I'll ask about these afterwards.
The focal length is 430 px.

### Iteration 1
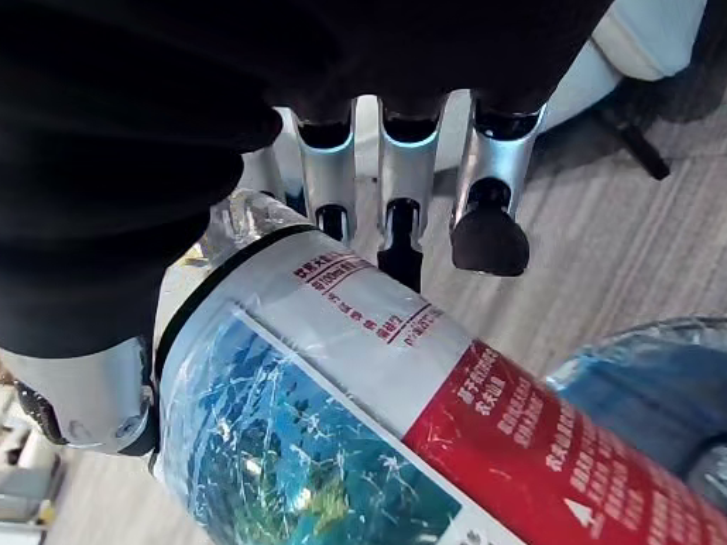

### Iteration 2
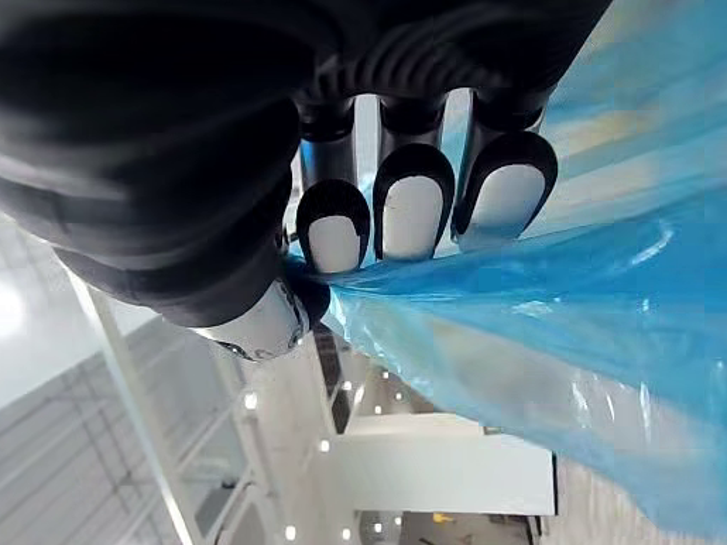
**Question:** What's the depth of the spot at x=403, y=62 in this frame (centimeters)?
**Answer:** 7.0

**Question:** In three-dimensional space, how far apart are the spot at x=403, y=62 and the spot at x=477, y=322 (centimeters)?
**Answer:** 6.6

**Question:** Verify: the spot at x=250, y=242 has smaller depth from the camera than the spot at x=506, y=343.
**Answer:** yep

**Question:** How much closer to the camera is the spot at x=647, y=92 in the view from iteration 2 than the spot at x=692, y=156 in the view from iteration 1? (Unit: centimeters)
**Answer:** 35.5

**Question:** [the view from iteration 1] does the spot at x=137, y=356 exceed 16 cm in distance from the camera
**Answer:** nope

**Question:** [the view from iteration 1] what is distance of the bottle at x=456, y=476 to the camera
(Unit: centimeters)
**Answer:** 6.2

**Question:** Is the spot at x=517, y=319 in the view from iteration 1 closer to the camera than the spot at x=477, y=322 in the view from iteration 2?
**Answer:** nope

